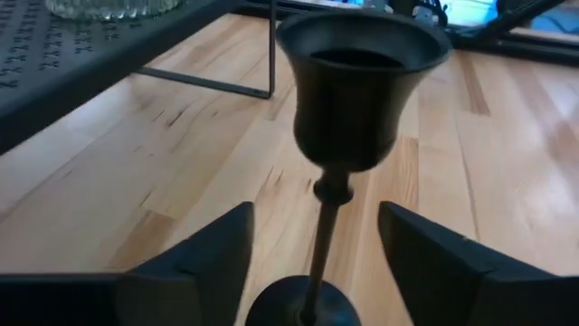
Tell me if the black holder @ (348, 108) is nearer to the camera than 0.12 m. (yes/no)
yes

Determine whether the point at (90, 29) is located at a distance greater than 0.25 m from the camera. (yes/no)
no

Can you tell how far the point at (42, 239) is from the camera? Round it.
That's 0.21 m.

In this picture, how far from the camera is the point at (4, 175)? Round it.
Close to 0.25 m.

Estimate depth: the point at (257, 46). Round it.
It's 0.49 m away.

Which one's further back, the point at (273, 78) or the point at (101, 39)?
The point at (273, 78) is further away.

